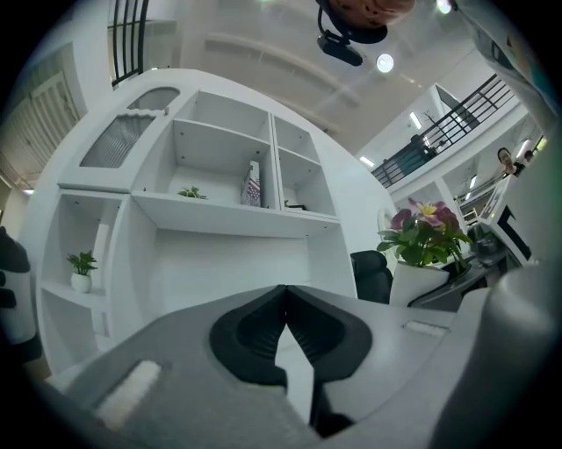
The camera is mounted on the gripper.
I need the depth offset of the spot at pixel (332, 193) relative to the spot at pixel (181, 257), please.
14.9 centimetres.
what is distance of the spot at pixel (233, 105) to the camera
53.7 centimetres.
What's the distance to the spot at pixel (196, 167) from the camera position?
54.1 centimetres.
need distance the spot at pixel (181, 257) to the spot at pixel (196, 167)
41.4 centimetres.
